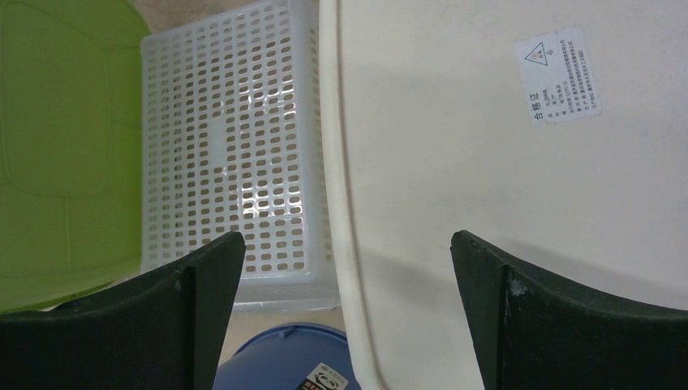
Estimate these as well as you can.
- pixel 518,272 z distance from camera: 9.5 centimetres.
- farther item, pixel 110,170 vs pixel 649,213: Pixel 110,170.
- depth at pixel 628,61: 16.7 centimetres.
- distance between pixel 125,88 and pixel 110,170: 9.1 centimetres.
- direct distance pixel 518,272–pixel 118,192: 37.5 centimetres.
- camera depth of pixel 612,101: 16.7 centimetres.
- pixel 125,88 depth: 36.6 centimetres.
